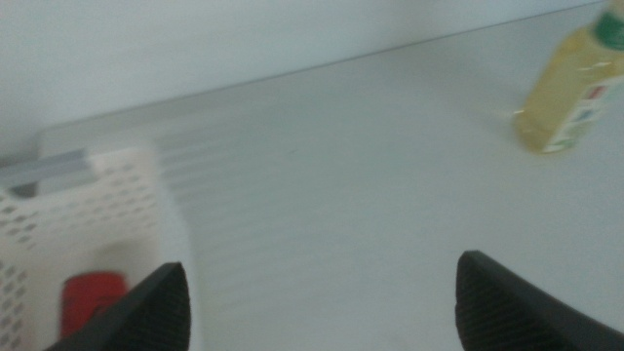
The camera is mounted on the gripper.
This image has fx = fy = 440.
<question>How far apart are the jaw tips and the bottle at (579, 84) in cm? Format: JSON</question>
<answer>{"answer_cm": 37.8}</answer>
